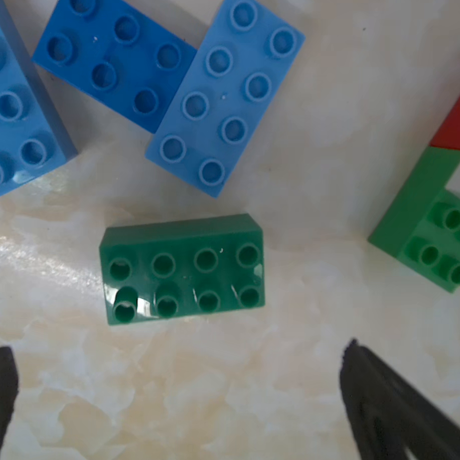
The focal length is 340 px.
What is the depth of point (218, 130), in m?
0.124
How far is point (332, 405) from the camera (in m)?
0.173
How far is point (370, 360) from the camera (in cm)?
8.5
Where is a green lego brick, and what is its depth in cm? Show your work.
Pixel: (180, 268)
Edges: (102, 277), (263, 258)
Span in pixels = sqrt((263 - 102)^2 + (277 - 258)^2) = 162 px
Actual span ≈ 6.2 cm
Distance = focal length * actual span / span in pixels = 340 * 6.2 / 162 = 13.0 cm
